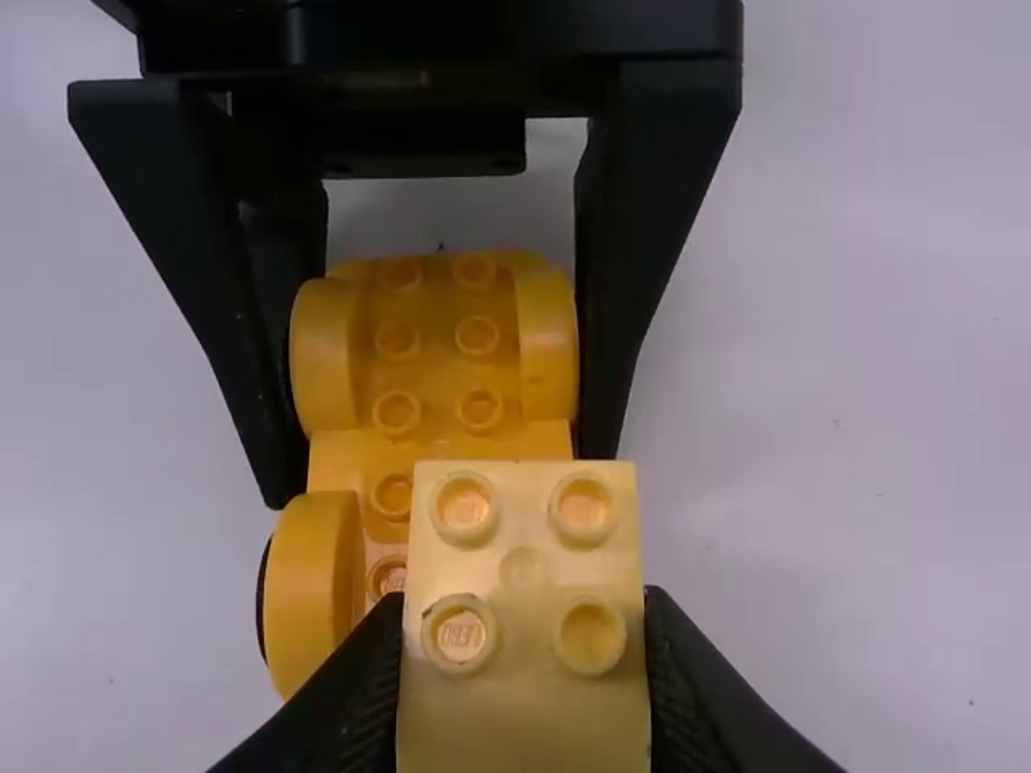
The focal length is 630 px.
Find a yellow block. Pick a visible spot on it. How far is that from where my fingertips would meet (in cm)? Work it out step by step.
Where the fingertips would meet: pixel (522, 625), depth: about 9.5 cm
Yellow block: pixel (524, 677), depth: about 7.9 cm
Ahead = object depth - fingertip depth = 7.9 - 9.5 = -1.6 cm
Right of the fingertips: about 0.0 cm
Down from the fingertips: about 0.1 cm
Distance = sqrt(ahead^2 + right^2 + down^2) = sqrt((-1.6)^2 + 0.0^2 + 0.1^2) = 1.6 cm
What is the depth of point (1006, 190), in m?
0.176
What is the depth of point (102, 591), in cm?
12.9
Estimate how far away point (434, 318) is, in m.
0.119
